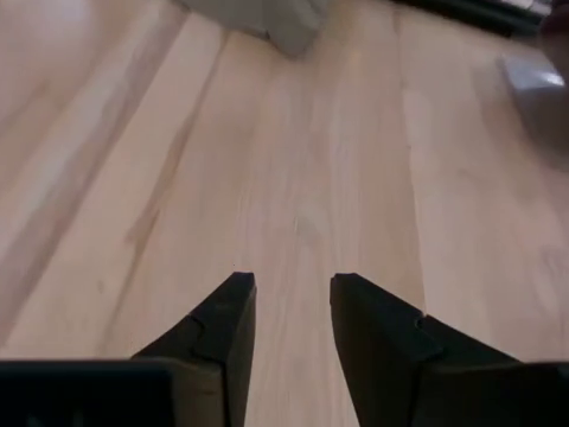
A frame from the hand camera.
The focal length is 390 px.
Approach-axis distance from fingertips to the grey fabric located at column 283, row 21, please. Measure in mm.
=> 318
